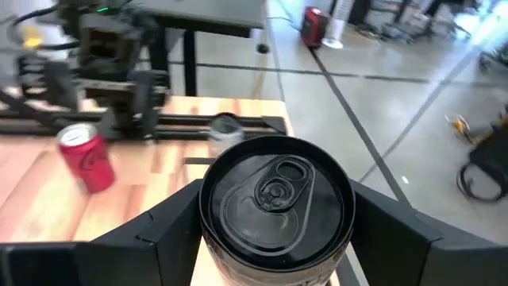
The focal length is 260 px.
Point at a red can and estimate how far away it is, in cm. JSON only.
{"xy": [82, 144], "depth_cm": 40.7}
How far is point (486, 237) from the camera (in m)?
1.501
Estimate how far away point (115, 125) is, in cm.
58.8
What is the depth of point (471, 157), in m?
1.870
